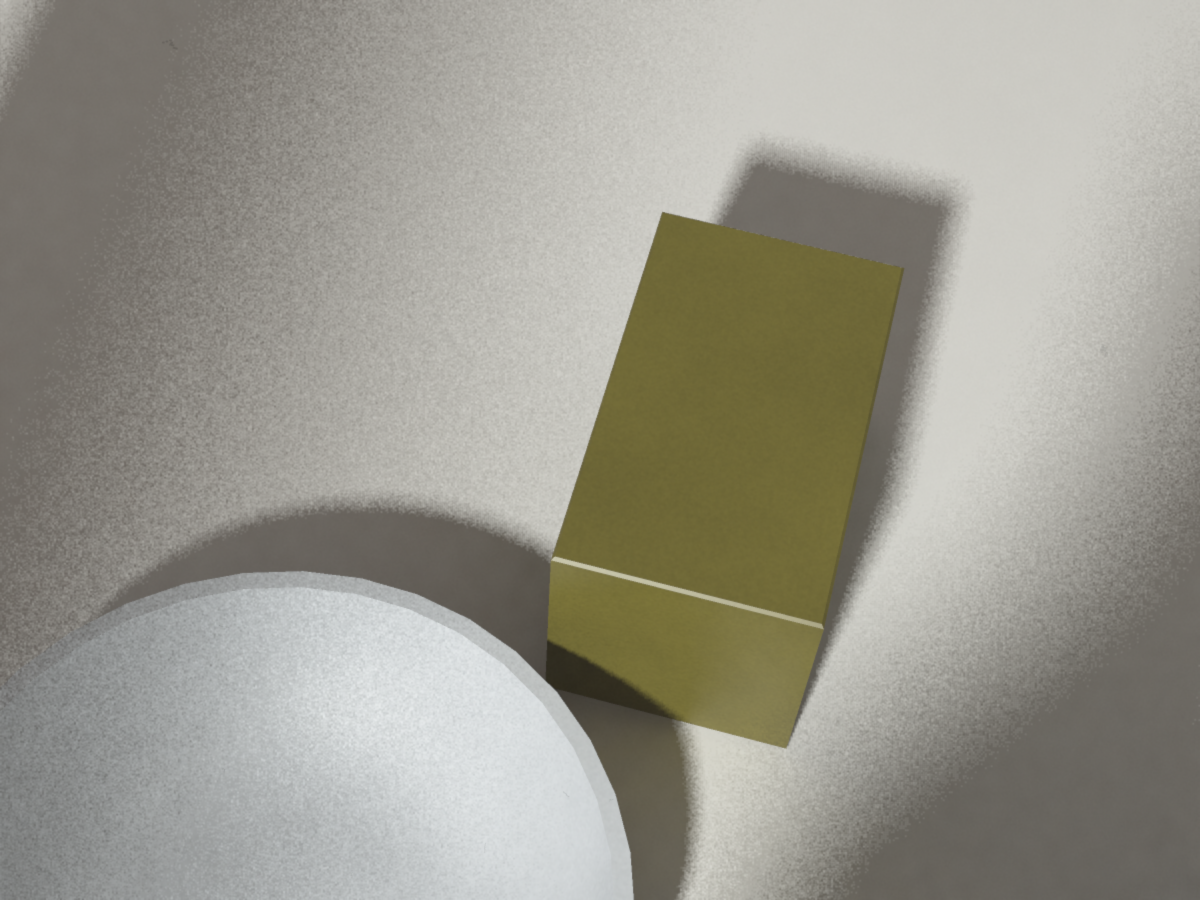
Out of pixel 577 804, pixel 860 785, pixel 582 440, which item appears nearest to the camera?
pixel 577 804

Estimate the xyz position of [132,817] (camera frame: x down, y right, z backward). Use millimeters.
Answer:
(60, -76, -309)

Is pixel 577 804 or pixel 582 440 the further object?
pixel 582 440

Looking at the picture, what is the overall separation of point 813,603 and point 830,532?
1.3cm

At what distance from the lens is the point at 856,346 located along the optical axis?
1.035ft

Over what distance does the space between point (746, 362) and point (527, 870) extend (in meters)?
0.090

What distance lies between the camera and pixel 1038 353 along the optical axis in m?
0.374

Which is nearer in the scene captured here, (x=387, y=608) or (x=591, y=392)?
(x=387, y=608)

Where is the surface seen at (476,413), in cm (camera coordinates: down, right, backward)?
(-0.7, -2.4, -36.0)

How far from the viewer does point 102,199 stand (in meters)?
0.384

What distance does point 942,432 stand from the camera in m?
0.363

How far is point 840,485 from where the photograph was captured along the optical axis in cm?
30.1

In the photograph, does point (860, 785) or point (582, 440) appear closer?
point (860, 785)

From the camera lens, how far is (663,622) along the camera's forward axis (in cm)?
29.9

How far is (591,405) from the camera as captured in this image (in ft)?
1.189

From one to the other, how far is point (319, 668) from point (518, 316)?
0.297 ft

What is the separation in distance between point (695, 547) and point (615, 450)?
21mm

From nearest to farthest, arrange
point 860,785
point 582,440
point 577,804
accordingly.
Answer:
point 577,804, point 860,785, point 582,440

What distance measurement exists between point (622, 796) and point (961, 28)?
7.83 inches

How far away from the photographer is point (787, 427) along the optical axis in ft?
1.004

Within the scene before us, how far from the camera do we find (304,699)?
0.317 metres

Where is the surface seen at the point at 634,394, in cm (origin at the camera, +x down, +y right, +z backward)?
(-0.9, 0.6, -30.8)

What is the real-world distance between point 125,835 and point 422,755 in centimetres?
5.0
